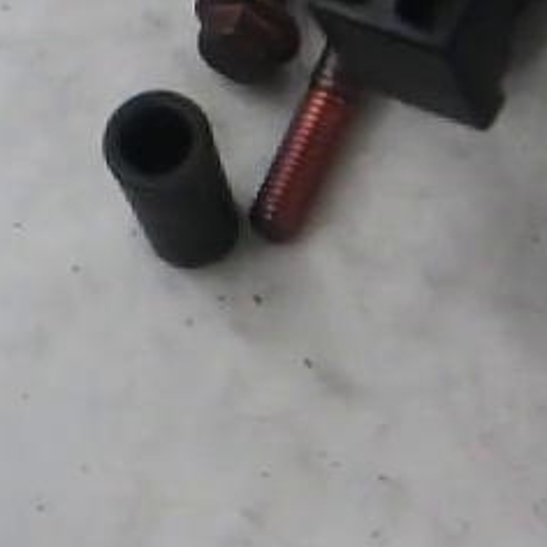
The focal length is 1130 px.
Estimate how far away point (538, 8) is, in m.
0.21
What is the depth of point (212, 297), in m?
0.21
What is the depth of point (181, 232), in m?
0.20
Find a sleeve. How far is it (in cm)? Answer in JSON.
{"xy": [170, 177], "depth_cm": 18.2}
